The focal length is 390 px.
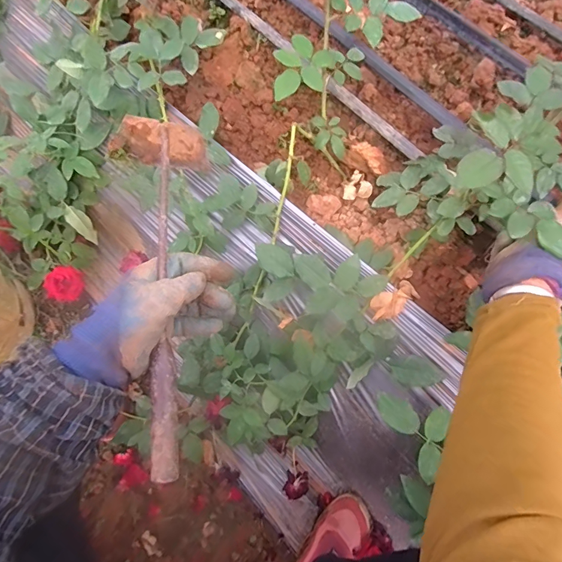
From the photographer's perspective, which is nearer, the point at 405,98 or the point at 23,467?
the point at 23,467

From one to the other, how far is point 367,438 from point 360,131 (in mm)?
479

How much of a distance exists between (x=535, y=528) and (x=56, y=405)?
1.058 feet

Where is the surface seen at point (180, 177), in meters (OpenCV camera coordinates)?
(-0.158, -0.162, 0.604)

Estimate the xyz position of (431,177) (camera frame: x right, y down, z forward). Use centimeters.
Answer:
(18.6, -12.9, 47.9)

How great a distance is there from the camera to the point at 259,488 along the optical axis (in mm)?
684

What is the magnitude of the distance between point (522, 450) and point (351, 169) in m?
0.44

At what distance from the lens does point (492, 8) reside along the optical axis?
0.65 m

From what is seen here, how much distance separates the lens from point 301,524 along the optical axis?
0.66 m

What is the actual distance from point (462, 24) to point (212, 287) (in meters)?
0.59

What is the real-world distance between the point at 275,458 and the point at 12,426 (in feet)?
1.65

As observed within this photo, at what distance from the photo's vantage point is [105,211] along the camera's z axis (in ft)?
2.47

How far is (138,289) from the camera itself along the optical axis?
0.32 meters

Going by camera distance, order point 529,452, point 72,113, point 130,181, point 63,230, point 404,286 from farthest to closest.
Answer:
point 63,230
point 72,113
point 130,181
point 404,286
point 529,452

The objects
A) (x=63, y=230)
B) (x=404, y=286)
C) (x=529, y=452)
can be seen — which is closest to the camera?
(x=529, y=452)

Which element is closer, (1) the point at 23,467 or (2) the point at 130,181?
(1) the point at 23,467

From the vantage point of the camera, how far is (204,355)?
0.65 m

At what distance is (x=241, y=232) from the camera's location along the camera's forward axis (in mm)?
611

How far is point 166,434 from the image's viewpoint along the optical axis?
31.1cm

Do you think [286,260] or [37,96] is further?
[37,96]

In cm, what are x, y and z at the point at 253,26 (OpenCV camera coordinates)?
(-4.6, -42.7, 64.8)

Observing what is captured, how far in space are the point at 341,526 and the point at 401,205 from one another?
0.52 meters

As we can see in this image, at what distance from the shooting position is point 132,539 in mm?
684
